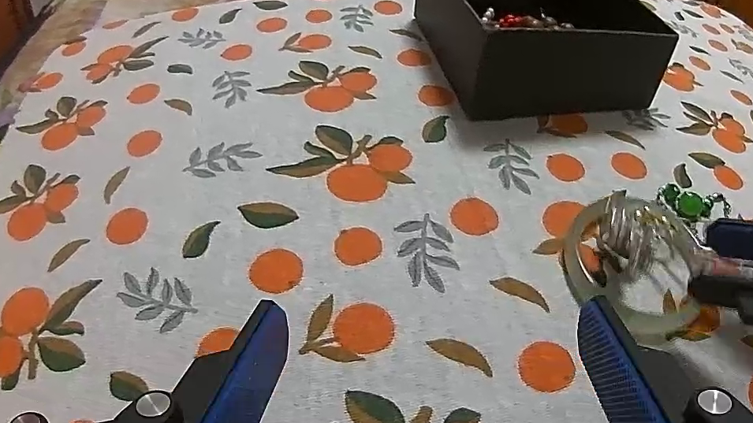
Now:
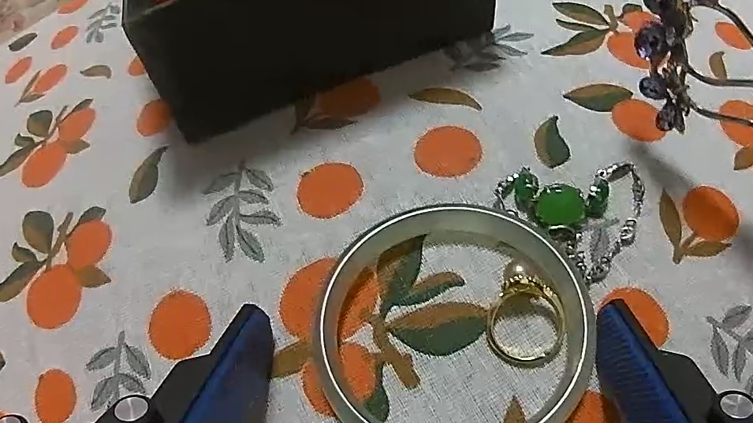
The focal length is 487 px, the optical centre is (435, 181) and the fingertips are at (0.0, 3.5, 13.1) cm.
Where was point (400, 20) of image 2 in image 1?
[609, 87]
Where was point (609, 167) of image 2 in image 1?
[713, 194]
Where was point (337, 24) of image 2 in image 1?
[580, 77]
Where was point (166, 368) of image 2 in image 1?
[468, 240]
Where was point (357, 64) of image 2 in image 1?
[577, 105]
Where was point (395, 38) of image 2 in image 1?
[602, 96]
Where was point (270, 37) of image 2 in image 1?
[547, 72]
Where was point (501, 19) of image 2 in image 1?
[654, 103]
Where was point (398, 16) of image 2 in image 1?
[609, 84]
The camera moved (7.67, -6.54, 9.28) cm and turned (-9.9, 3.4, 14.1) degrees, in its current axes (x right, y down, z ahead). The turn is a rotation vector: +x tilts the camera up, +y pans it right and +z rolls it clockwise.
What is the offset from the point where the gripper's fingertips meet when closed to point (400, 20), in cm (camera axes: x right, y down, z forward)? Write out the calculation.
Same point in image 1: (609, 87)
Lens distortion: too large to triangulate
Estimated depth ≈ 16.5 cm
Right of the camera ≈ -1.2 cm
Down from the camera ≈ -5.7 cm
From the fingertips = (right, down, depth) - fingertips = (-1.2, -5.7, 16.5) - (0.0, 3.5, 13.1) = (-1.2, -9.2, 3.4) cm
If I closed now, would that point be between the fingertips? no
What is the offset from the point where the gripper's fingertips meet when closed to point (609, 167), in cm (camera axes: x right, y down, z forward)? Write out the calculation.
Same point in image 1: (713, 194)
Lens distortion: too large to triangulate
Estimated depth ≈ 15.1 cm
Right of the camera ≈ 5.7 cm
Down from the camera ≈ -0.4 cm
From the fingertips = (right, down, depth) - fingertips = (5.7, -0.4, 15.1) - (0.0, 3.5, 13.1) = (5.7, -3.9, 2.0) cm
If I closed now, would that point be between the fingertips? no
